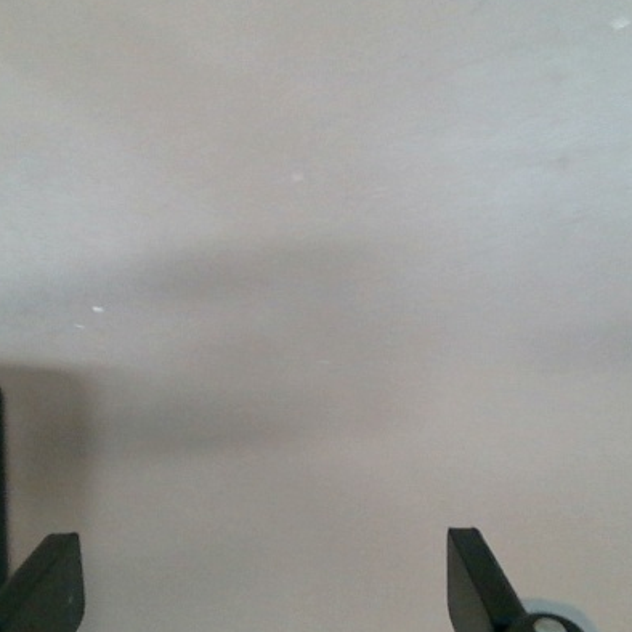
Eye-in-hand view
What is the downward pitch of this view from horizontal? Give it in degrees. 79
